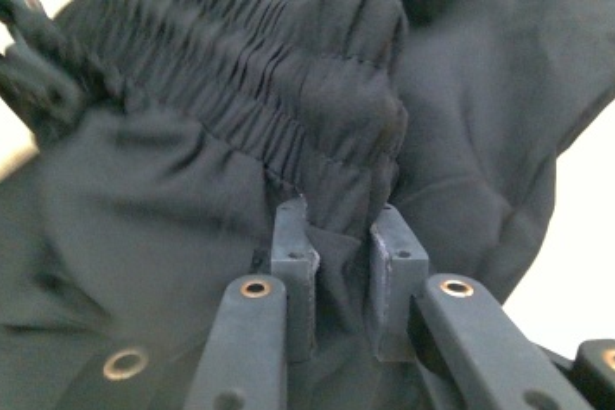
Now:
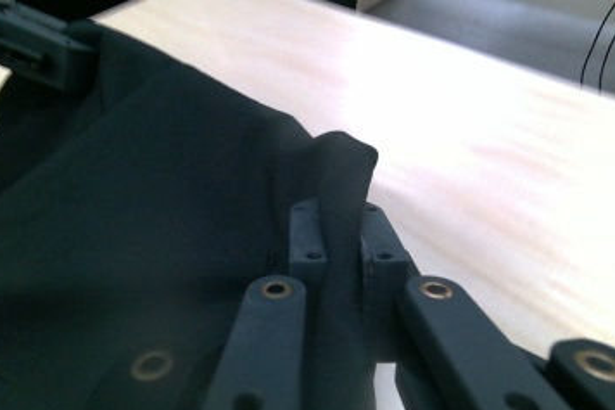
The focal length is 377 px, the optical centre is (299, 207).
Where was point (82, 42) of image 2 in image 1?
moved
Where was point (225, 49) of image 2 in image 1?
out of view
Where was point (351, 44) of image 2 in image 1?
out of view
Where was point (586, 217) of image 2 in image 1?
out of view
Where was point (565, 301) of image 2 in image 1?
out of view
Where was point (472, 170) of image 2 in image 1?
out of view
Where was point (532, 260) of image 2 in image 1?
out of view
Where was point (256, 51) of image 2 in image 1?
out of view
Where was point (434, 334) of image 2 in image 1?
on the gripper
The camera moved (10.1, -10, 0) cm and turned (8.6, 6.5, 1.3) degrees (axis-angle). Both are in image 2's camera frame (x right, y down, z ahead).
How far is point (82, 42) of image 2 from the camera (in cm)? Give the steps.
Match in image 1: it moved, so can't triangulate
Estimated depth ≈ 17.2 cm
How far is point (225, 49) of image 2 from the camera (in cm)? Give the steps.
Match in image 1: out of view, so can't triangulate
Estimated depth ≈ 36.9 cm
